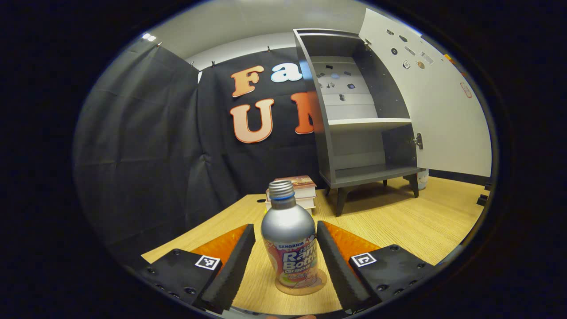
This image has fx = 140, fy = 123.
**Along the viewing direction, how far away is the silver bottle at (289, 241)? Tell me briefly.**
The silver bottle at (289, 241) sits about 10.3cm away.

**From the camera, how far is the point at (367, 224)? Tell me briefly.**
Estimated at 32.2cm.

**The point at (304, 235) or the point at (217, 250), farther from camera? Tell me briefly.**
the point at (304, 235)

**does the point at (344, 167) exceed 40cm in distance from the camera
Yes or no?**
yes

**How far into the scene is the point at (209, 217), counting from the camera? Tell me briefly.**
Looks like 80.9cm.

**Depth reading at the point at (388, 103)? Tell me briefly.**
That's 47.3cm.

